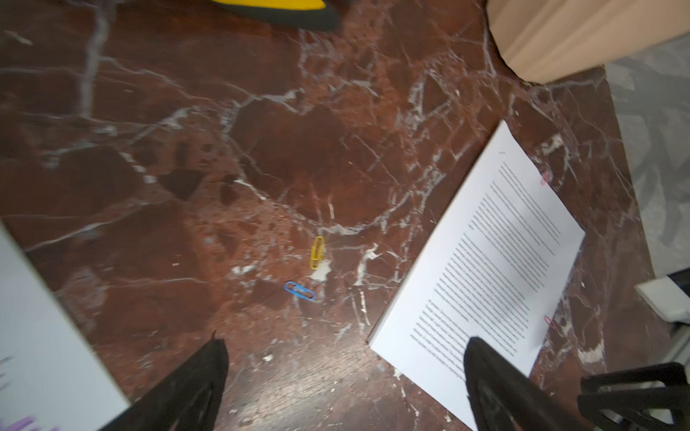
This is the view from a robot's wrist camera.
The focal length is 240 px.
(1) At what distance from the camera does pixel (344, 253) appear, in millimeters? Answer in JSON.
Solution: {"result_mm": 229}
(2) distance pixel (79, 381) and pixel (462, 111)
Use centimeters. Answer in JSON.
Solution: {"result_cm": 40.8}
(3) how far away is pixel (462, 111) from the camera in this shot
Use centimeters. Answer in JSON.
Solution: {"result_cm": 29.2}
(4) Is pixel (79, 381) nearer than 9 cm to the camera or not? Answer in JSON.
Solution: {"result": false}
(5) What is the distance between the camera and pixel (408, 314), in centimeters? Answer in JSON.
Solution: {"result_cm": 24.7}
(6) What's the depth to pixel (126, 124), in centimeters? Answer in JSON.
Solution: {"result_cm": 17.8}
